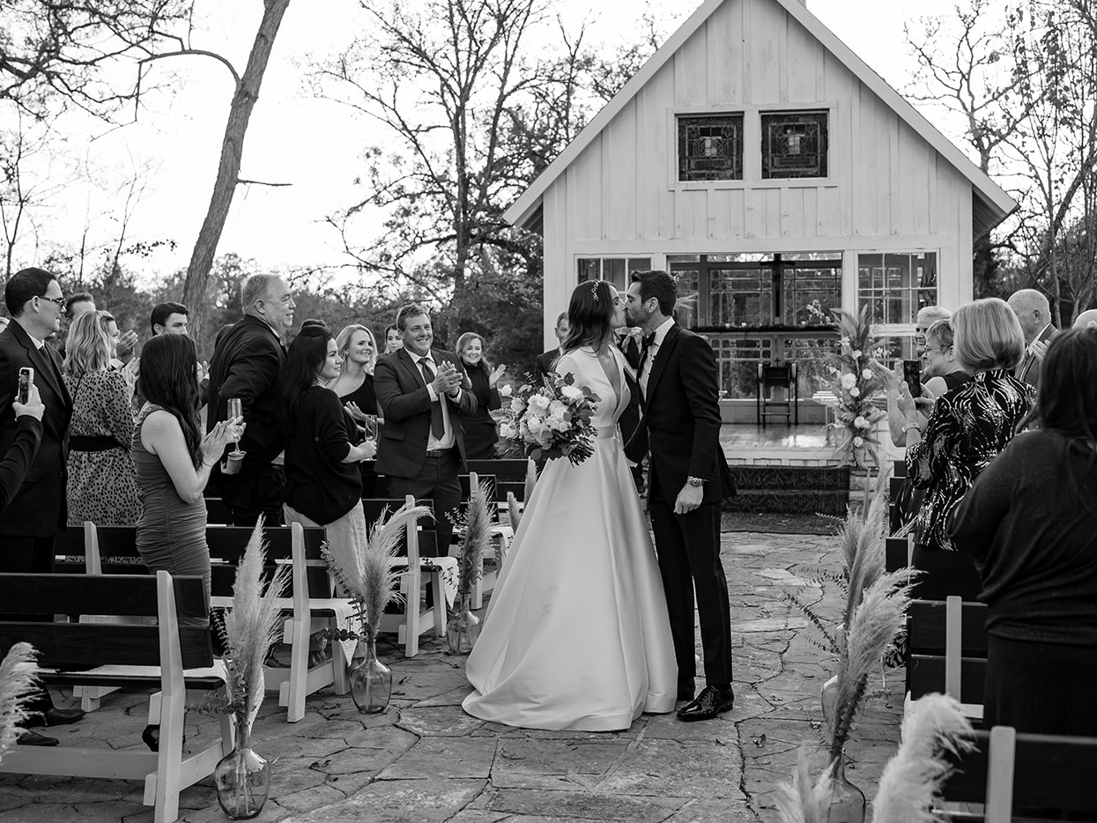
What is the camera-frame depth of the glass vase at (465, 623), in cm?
761.3
